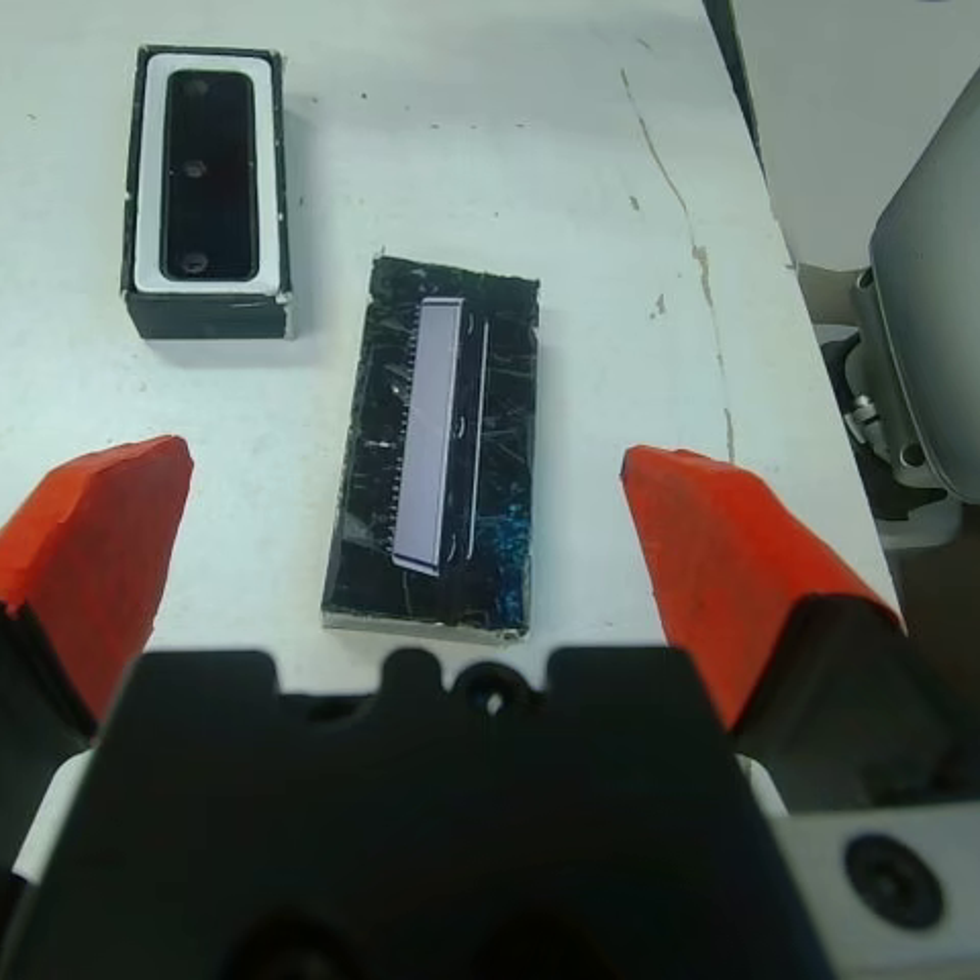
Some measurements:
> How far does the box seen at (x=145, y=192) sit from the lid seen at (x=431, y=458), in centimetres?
roughly 12.1 cm
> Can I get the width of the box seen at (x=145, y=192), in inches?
Probably around 1.9 in.
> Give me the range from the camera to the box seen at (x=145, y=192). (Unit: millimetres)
Its depth is about 187 mm.
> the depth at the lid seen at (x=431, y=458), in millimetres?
167 mm from the camera.
